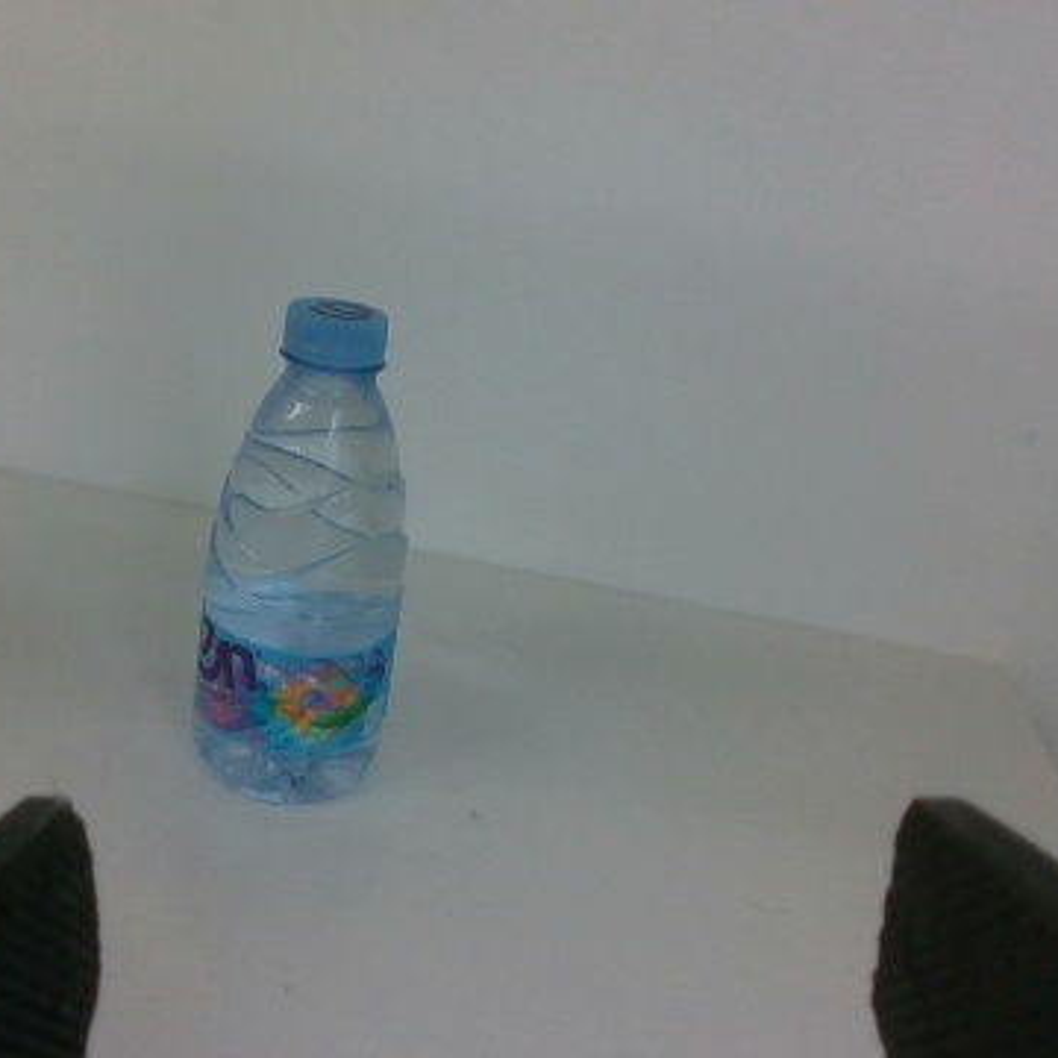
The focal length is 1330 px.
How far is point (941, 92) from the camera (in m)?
0.57
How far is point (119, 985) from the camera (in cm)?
36.7
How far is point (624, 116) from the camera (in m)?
0.59
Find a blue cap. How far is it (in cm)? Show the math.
Pixel: (333, 327)
Edge pixels: (287, 327), (386, 341)
Apparent span = √((386 − 287)² + (341 − 327)²) = 100 px
Actual span ≈ 3.1 cm
Distance = focal length × actual span ÷ apparent span = 1330 × 3.1 ÷ 100 = 41.2 cm
